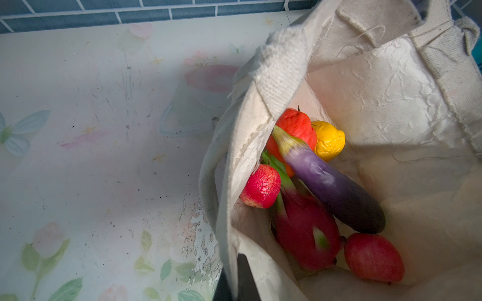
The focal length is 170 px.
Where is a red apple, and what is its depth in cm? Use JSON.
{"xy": [260, 192], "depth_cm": 19.4}
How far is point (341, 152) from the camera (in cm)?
28.0
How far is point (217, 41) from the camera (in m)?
0.44
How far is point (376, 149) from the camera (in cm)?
24.2
